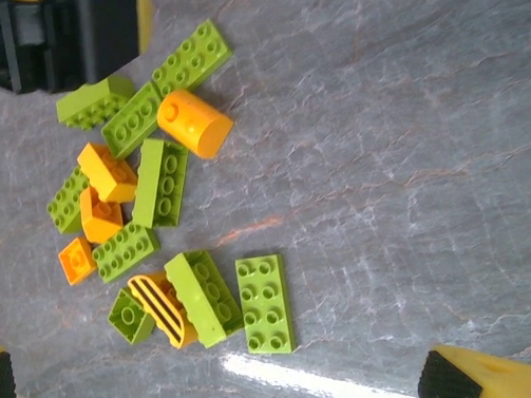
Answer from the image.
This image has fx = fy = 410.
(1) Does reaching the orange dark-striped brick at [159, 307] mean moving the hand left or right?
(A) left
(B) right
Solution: A
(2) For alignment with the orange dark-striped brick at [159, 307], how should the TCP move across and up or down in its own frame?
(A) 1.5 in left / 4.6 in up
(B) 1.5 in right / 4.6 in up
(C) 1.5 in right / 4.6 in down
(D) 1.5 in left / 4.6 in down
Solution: D
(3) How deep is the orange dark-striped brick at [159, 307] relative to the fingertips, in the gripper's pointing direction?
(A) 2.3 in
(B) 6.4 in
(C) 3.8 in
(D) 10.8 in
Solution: B
